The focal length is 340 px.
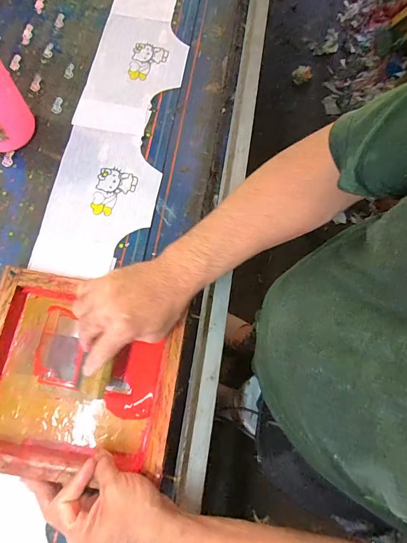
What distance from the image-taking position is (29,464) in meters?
0.408

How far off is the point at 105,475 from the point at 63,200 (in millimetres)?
379

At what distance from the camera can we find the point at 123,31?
599 millimetres

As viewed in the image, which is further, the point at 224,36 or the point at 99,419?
the point at 224,36

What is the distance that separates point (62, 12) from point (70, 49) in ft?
0.303

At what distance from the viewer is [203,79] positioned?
0.608m

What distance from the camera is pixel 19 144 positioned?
0.522 meters

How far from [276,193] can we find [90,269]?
0.299m

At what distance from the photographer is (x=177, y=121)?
0.581 metres

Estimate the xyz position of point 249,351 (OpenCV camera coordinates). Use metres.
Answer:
(0.168, 0.295, 1.344)

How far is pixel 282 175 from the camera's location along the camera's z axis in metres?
0.374

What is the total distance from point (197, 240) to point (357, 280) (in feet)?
0.552

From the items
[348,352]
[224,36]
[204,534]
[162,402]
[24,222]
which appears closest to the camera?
[348,352]

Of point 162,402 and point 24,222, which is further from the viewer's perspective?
point 24,222

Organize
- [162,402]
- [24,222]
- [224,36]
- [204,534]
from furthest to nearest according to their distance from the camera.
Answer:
[224,36] → [24,222] → [162,402] → [204,534]

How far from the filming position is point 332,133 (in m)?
0.357

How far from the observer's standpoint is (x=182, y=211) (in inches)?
21.43

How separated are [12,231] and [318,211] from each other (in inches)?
17.44

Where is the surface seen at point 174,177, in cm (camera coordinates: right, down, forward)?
(-5.0, -15.8, 55.5)

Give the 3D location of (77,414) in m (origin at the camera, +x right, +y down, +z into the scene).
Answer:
(-0.168, 0.187, 0.459)

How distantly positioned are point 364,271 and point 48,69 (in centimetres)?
61.9

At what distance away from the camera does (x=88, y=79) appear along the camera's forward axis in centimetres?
57.1

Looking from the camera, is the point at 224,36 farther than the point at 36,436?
Yes
